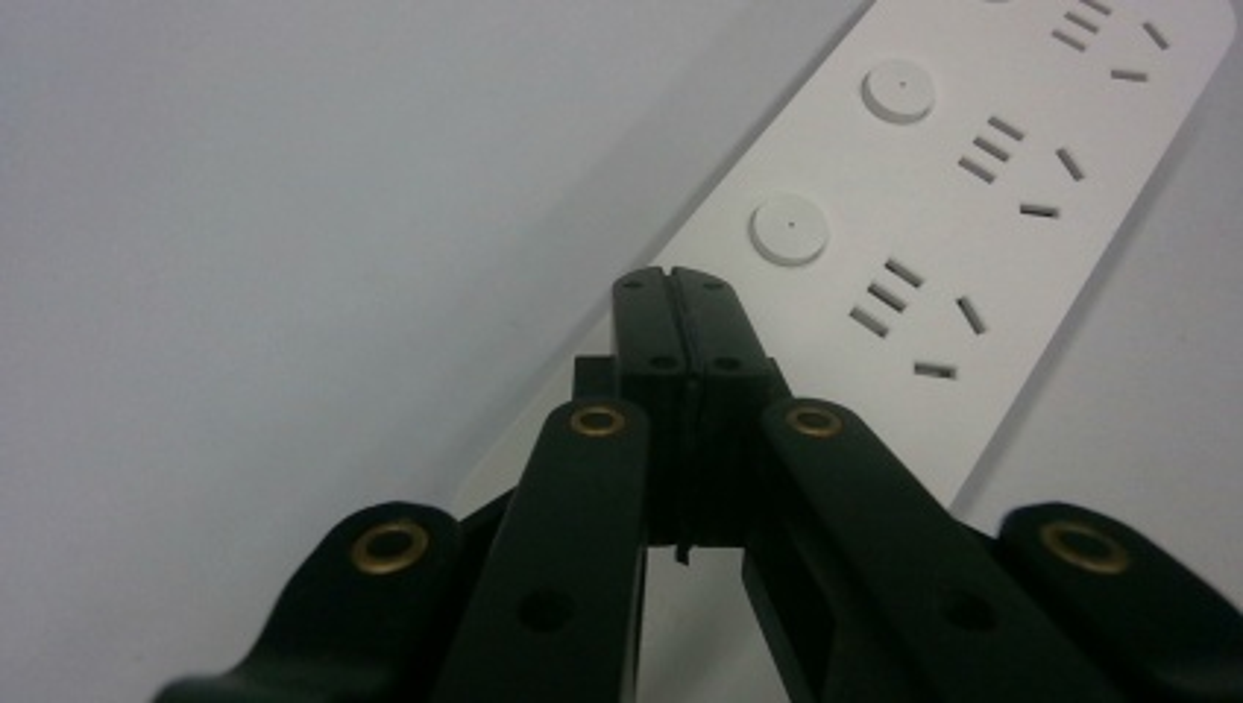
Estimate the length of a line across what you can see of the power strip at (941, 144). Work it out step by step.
Actual span ≈ 6.6 cm
Opposite edges: (829, 59), (1095, 261)
Apparent span = √((1095 - 829)² + (261 - 59)²) = 334 px
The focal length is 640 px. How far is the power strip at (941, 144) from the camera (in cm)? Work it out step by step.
Depth = focal length · actual span / apparent span = 640 · 6.6 / 334 = 12.6 cm
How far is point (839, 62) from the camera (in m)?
0.14
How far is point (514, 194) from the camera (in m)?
0.16
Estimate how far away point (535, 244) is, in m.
0.15
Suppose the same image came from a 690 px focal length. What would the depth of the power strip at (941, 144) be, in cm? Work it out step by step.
Depth = focal length · actual span / apparent span = 690 · 6.6 / 334 = 13.6 cm
